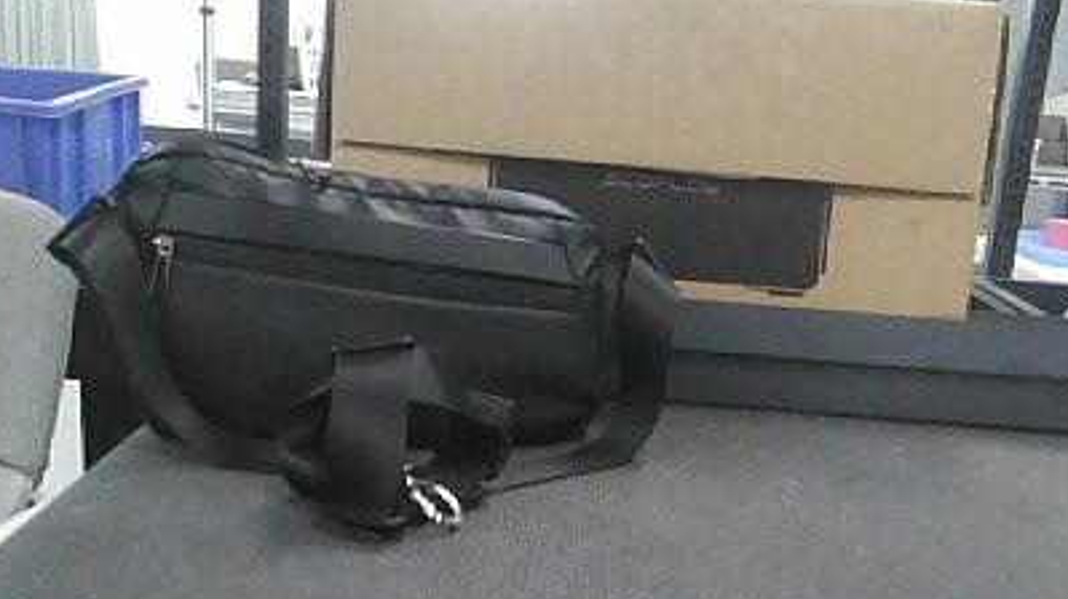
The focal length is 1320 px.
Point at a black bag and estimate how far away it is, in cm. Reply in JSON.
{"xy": [322, 324], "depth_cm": 74.9}
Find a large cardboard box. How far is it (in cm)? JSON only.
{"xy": [790, 137], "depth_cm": 89.1}
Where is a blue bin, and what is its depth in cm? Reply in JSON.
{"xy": [41, 132], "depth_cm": 140.8}
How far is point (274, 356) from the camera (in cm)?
75.1
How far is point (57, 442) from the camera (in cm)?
123.5
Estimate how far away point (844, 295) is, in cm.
91.9
